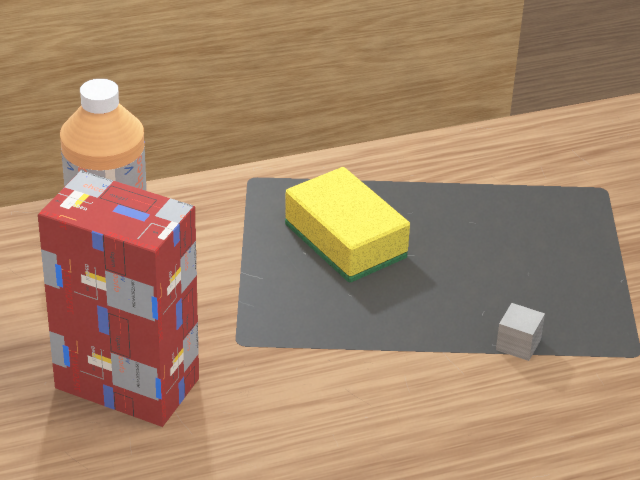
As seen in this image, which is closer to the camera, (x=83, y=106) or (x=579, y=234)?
(x=83, y=106)

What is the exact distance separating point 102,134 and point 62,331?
0.189 meters

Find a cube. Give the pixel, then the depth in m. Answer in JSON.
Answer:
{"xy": [520, 331], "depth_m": 1.264}

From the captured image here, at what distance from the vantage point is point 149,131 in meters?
1.780

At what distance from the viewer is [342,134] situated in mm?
1872

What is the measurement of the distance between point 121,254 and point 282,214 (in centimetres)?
31.0

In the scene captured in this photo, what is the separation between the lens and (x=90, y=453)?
1188mm

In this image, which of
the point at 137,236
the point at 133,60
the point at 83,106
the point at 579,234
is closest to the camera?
the point at 137,236

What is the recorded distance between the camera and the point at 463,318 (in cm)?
131.4

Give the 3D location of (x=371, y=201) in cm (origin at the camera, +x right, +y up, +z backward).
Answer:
(4.3, 3.2, -136.7)

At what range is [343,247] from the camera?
132.9 centimetres

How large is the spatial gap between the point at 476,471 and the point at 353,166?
1.231 ft

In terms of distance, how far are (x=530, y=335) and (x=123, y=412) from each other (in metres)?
0.315

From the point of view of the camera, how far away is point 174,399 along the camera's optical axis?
121.6 centimetres

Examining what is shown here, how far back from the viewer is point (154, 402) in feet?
3.928

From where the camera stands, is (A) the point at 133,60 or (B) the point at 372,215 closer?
(B) the point at 372,215

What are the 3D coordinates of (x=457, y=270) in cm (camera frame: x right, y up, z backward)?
(11.4, -2.5, -136.0)

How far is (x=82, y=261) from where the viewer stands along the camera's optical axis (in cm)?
114.2
